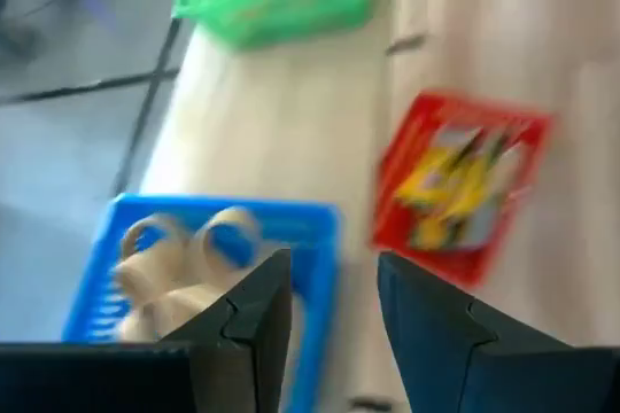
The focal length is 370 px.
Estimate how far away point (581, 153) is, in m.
0.321
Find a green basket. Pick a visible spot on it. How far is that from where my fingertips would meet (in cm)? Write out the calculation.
Where the fingertips would meet: at (336, 274), depth: about 11.0 cm
Green basket: at (252, 23), depth: about 50.6 cm
Ahead = object depth - fingertip depth = 50.6 - 11.0 = 39.6 cm
Right of the fingertips: about -7.9 cm
Down from the fingertips: about -27.3 cm
Total distance = sqrt(ahead^2 + right^2 + down^2) = sqrt(39.6^2 + (-7.9)^2 + (-27.3)^2) = 48.7 cm
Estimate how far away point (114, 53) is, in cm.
219.3
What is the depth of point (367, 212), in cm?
38.2
